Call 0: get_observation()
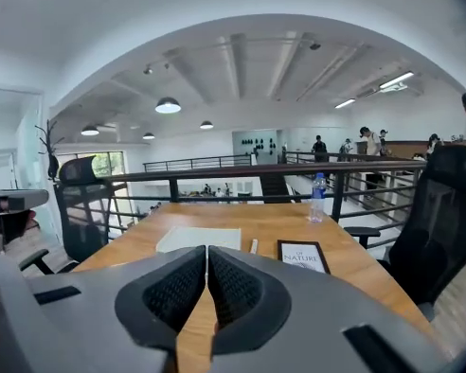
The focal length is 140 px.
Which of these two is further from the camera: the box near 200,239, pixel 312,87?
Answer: Pixel 312,87
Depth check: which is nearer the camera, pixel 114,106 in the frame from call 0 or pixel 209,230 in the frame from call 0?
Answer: Pixel 209,230 in the frame from call 0
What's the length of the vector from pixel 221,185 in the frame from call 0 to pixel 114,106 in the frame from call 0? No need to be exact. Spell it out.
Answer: Five hundred fourteen centimetres
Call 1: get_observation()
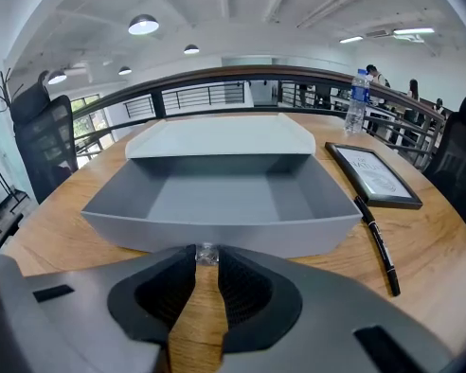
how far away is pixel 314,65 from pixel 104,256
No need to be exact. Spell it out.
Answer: Seven hundred fifteen centimetres
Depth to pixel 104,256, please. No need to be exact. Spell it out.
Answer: Twelve centimetres
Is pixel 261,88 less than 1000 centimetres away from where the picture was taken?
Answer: Yes
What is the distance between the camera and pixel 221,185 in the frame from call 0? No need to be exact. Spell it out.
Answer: Five hundred eighty-three centimetres
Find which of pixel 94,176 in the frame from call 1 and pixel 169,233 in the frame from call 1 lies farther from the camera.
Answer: Pixel 94,176 in the frame from call 1
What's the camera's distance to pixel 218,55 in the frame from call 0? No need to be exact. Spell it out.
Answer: Two hundred eighty-seven centimetres
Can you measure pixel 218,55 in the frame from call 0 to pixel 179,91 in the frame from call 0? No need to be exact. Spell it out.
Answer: One hundred ninety-six centimetres
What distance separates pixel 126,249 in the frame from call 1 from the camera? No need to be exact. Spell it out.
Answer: Thirteen centimetres
